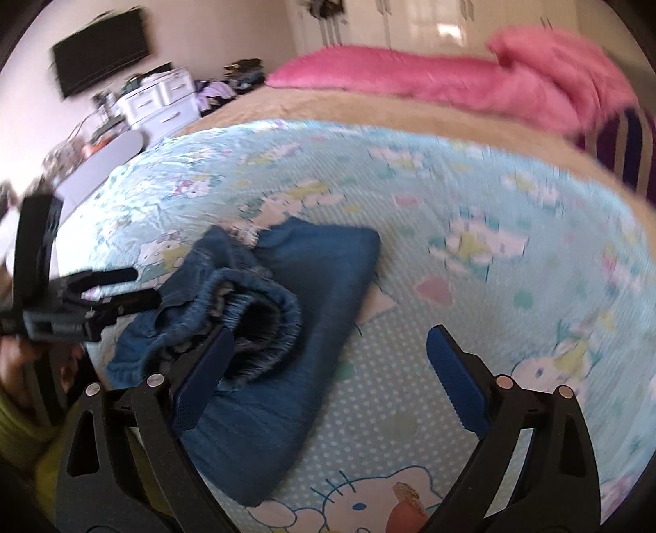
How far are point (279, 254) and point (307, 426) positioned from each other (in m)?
0.141

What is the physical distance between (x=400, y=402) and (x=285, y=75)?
4.474 feet

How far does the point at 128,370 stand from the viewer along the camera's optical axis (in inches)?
5.50

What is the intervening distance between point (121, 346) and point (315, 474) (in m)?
0.187

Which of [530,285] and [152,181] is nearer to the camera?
[530,285]

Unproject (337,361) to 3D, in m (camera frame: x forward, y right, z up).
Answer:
(0.165, 0.007, -0.069)

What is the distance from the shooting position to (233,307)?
151 mm

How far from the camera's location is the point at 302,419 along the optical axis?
0.438 feet

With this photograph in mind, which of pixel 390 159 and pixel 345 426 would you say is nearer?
pixel 345 426

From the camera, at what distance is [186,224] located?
1.082ft

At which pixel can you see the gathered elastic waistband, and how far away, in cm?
(263,312), 16.5 cm

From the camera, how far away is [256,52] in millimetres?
1983

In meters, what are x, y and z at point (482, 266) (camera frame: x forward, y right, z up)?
(0.205, 0.145, -0.004)

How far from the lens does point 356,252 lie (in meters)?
0.204

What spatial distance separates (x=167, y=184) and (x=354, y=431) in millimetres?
549

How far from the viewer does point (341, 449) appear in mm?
123

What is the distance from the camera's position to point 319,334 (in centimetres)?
16.9

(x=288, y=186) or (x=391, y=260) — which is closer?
(x=391, y=260)
